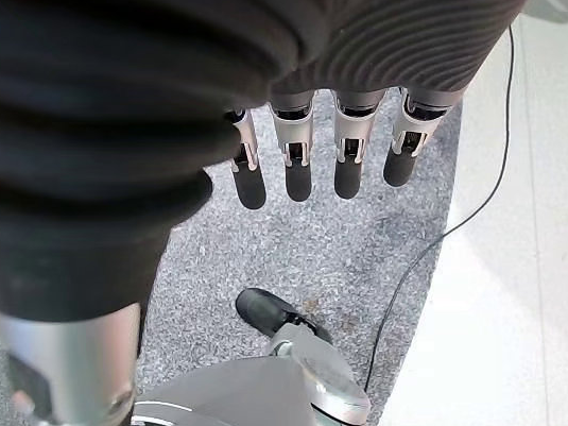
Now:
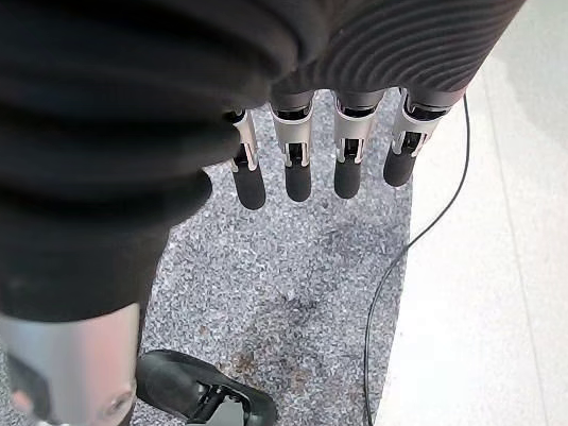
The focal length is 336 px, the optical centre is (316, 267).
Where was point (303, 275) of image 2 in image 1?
[358, 249]
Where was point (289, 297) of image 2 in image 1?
[347, 264]
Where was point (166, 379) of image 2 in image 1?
[260, 306]
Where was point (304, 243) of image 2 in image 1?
[361, 225]
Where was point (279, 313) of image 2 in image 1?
[339, 274]
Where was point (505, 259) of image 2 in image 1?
[526, 253]
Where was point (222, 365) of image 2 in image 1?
[296, 305]
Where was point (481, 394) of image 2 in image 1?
[491, 356]
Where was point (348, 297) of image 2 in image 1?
[392, 269]
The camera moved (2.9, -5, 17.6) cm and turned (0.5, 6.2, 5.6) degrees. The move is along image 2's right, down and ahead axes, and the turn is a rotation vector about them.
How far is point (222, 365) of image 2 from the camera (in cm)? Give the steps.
Match in image 1: (296, 305)
Lens distortion: small
With the camera's turn undone = (296, 305) rotated by (-0.5, -6.2, -5.6) degrees = (263, 312)
Shift in y = 312 - 365 = -53 px
Pixels from centre = 312 - 267 = 45 px
Depth = (focal length * move down - pixels from centre * move ahead) / shift = (336 * (-5) - 45 * 17.6) / (-53) = (-1680 - 792) / (-53) = -2472 / (-53) = 46.6 cm
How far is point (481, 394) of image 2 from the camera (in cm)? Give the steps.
Match in image 1: (491, 356)
Lens distortion: small
With the camera's turn undone = (491, 356) rotated by (-0.5, -6.2, -5.6) degrees = (455, 340)
Shift in y = 340 - 394 = -54 px
Pixels from centre = 340 - 267 = 73 px
Depth = (focal length * move down - pixels from centre * move ahead) / shift = (336 * (-5) - 73 * 17.6) / (-54) = (-1680 - 1284.8) / (-54) = -2964.8 / (-54) = 54.9 cm
